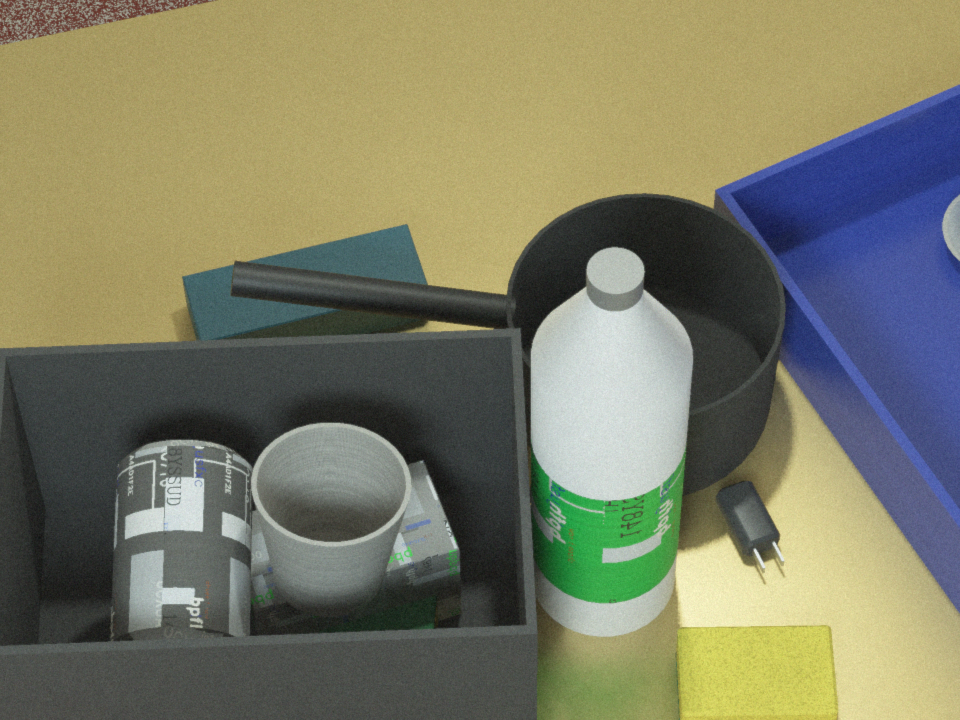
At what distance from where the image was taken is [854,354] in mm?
1858

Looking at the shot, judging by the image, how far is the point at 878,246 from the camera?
190.6cm

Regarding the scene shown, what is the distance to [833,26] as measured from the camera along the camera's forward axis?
6.621 ft

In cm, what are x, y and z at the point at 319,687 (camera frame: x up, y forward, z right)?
(-18.0, 159.6, -8.8)

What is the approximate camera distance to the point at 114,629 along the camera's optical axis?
1623 millimetres

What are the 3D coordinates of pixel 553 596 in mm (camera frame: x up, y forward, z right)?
(-141, 1733, 44)

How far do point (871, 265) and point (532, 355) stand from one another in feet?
1.294

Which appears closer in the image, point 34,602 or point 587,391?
point 587,391

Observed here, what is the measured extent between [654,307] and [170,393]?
12.47 inches

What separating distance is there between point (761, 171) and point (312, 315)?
300 millimetres

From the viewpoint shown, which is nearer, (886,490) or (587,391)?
(587,391)

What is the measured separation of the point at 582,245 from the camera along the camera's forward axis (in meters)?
1.841

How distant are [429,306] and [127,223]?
26.8cm

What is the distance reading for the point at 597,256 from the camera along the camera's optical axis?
1.521 meters

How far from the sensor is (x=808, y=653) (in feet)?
5.589

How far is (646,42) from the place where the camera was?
201.2cm

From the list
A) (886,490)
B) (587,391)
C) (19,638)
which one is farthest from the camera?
(886,490)
